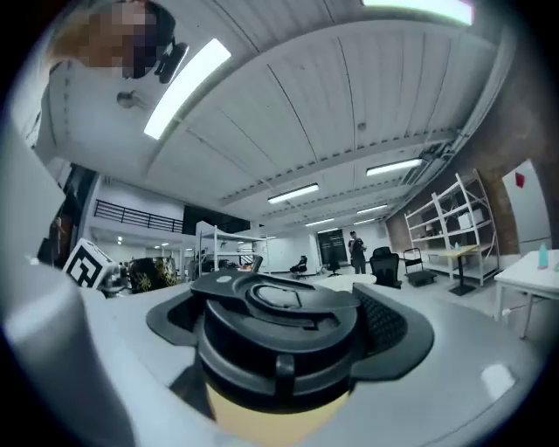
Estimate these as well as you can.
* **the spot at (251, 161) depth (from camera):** 206.6 cm
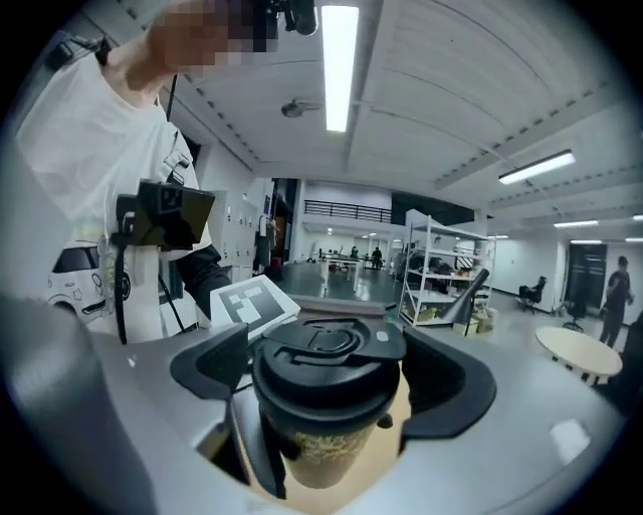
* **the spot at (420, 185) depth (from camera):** 255.4 cm
